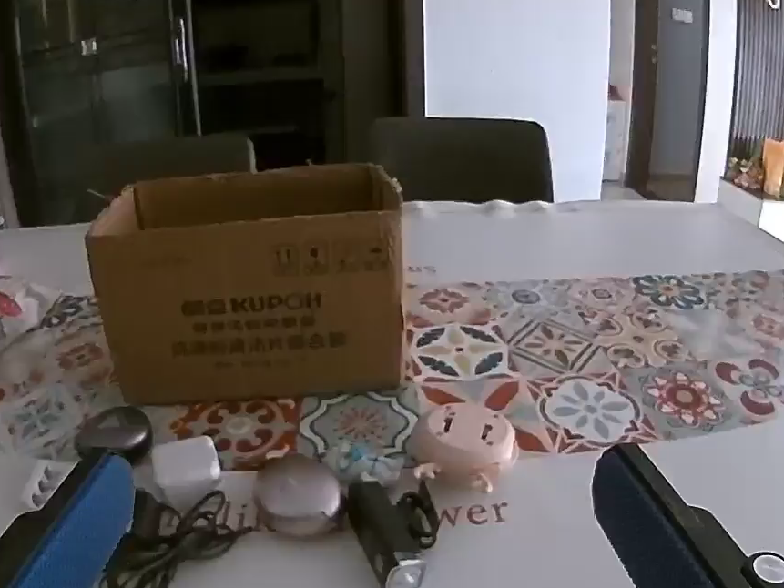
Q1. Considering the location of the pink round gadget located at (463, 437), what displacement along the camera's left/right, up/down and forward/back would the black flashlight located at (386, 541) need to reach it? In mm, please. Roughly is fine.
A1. right 51 mm; up 42 mm; forward 61 mm

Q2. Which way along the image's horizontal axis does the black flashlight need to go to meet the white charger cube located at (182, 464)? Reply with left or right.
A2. left

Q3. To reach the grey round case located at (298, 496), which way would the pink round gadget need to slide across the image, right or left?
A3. left

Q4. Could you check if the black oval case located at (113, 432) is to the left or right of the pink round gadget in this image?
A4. left

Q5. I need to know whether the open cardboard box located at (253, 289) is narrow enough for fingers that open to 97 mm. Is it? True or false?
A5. false

